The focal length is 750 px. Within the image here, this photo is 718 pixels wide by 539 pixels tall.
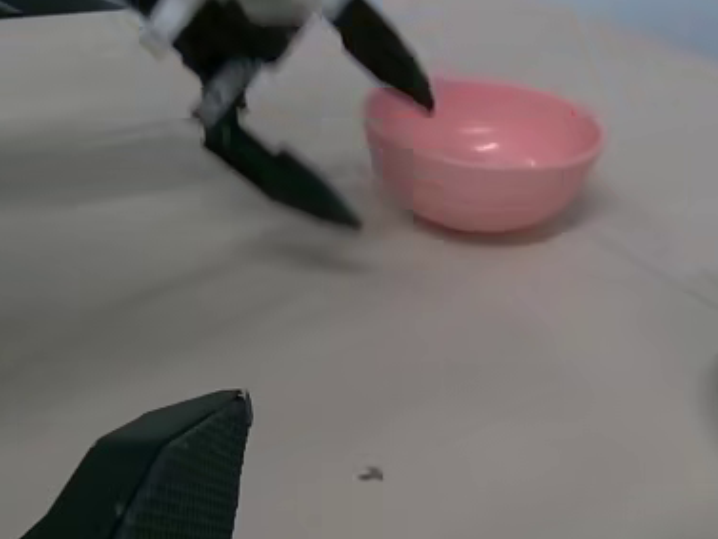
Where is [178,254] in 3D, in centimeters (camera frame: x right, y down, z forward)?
(-8.3, -0.6, 36.1)

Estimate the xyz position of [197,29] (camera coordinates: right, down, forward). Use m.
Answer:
(-0.063, -0.094, 0.312)

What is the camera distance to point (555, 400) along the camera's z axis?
28.9 centimetres

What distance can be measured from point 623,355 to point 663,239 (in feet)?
0.41

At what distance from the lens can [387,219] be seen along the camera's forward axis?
40.1cm

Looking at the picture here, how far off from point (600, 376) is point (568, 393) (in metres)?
0.02

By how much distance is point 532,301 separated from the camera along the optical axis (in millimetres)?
348

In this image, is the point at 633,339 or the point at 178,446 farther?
the point at 633,339

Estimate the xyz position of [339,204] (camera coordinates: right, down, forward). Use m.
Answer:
(-0.008, -0.028, 0.335)

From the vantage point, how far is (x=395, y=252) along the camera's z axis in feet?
1.24

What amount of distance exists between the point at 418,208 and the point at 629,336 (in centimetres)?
12.1

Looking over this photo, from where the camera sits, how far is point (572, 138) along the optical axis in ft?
1.36

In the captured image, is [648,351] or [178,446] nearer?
[178,446]

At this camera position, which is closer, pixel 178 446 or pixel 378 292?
pixel 178 446

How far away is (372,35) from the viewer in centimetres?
36.4

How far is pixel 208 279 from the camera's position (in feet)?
1.14

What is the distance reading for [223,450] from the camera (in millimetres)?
92

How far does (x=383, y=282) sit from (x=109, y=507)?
288 mm

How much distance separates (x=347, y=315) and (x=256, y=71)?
0.11 m

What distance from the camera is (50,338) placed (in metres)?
0.31

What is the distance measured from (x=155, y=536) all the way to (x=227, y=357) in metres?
0.23
